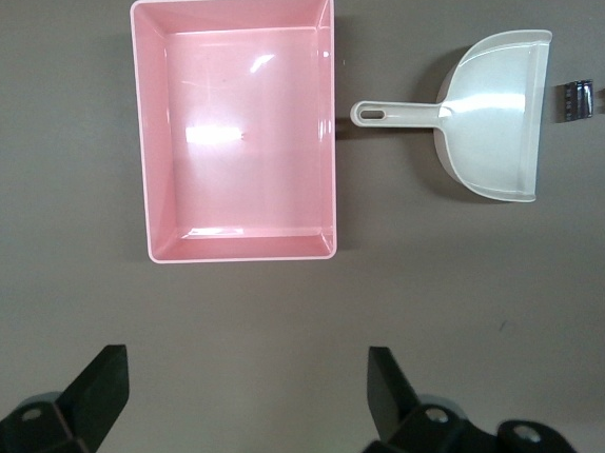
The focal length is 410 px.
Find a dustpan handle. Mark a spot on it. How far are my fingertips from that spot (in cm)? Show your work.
Where the fingertips would meet: pixel (247, 370), depth: about 16.4 cm
Dustpan handle: pixel (369, 114), depth: about 59.0 cm
Forward = object depth - fingertip depth = 59.0 - 16.4 = 42.6 cm
Right of the fingertips: about 15.0 cm
Down from the fingertips: about -21.0 cm
Straight-line distance = sqrt(forward^2 + right^2 + down^2) = sqrt(42.6^2 + 15.0^2 + (-21.0)^2) = 49.8 cm
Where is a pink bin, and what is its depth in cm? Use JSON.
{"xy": [233, 70], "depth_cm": 58.7}
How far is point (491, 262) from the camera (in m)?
0.616
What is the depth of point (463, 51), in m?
0.578
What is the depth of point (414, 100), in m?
0.589
